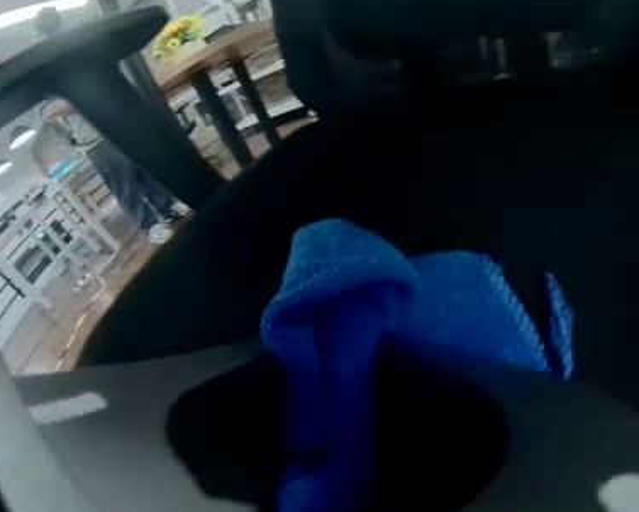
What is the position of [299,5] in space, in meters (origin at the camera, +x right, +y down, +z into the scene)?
(-0.031, -0.280, 0.206)

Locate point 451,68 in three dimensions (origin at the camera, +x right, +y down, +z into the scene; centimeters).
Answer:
(14.5, -20.1, 20.9)

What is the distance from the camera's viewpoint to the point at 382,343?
0.288ft

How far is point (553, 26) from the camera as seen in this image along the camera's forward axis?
122mm

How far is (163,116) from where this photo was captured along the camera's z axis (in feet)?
0.713

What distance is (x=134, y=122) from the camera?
0.198 metres

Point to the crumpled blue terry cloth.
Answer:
[375,319]

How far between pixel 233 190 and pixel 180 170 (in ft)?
0.207

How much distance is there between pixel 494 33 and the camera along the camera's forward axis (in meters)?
0.157

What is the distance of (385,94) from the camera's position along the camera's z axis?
0.266m

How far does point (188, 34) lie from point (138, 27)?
0.652 m

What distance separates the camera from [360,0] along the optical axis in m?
0.181

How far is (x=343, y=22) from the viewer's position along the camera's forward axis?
0.680 feet
